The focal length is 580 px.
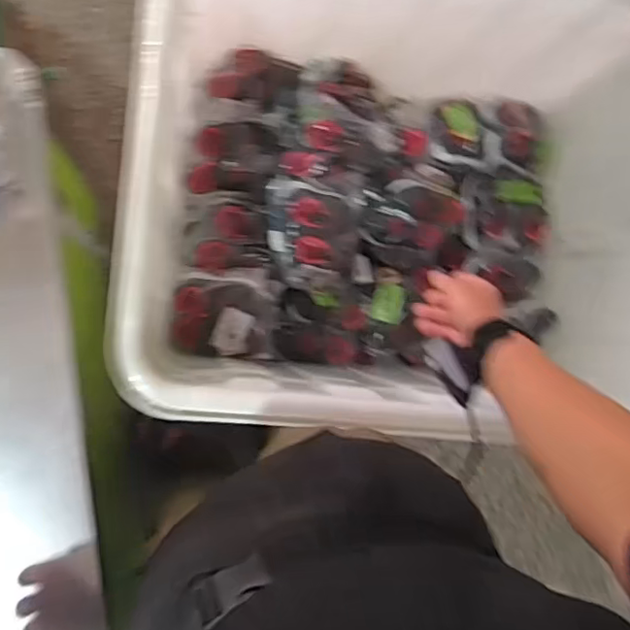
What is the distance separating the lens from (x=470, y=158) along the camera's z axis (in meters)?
1.251

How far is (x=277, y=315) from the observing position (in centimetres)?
112.4

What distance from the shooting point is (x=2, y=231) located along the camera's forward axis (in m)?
0.638

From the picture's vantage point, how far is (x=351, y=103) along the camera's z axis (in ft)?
3.748

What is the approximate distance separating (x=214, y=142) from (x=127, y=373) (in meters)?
0.536

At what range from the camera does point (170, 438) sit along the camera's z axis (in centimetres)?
129.6

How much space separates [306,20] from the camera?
3.404 ft

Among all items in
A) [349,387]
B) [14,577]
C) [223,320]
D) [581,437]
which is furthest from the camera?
[223,320]

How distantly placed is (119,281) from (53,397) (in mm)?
163

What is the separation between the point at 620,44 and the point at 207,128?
2.433 ft

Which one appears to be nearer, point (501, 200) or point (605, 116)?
point (605, 116)

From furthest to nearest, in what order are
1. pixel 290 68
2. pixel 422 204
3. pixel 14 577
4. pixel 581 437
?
pixel 422 204
pixel 290 68
pixel 14 577
pixel 581 437

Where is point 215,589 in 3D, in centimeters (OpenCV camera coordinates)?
(-7.0, 18.4, 41.0)

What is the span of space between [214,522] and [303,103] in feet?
2.921

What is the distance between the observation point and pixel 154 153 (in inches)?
29.37

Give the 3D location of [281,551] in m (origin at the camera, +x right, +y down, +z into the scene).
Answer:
(-0.026, 0.162, 0.420)

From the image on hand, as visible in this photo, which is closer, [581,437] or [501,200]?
[581,437]

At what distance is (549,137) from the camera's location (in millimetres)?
1230

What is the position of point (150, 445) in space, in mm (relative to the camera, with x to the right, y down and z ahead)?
(-368, 283, 1286)

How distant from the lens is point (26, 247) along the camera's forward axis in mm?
643

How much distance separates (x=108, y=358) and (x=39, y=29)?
3.353 ft

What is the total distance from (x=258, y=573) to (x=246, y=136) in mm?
856
